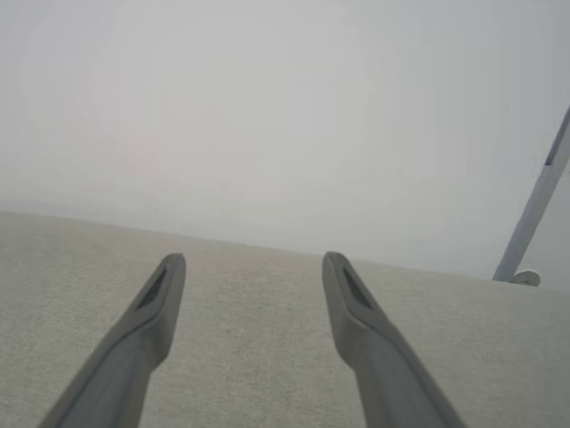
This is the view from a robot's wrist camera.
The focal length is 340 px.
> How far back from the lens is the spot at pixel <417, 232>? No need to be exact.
54 cm
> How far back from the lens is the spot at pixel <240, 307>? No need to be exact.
30 cm
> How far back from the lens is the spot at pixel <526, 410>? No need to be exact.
25 cm
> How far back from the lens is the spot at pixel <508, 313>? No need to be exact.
34 cm
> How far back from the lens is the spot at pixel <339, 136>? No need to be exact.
49 cm
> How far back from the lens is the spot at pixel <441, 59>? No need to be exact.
44 cm
